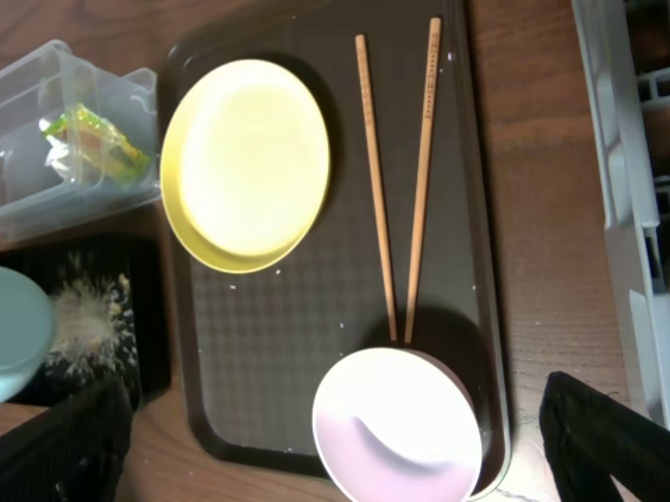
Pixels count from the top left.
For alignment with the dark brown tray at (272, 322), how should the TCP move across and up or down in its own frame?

left by 5.0 centimetres; down by 15.6 centimetres

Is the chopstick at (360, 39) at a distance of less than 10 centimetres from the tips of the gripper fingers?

no

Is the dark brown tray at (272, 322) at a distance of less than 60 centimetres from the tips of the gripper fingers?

yes

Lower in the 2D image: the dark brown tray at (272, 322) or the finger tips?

the finger tips

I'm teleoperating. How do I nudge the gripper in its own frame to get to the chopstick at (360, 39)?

right by 2.4 centimetres; up by 7.3 centimetres; forward by 31.7 centimetres

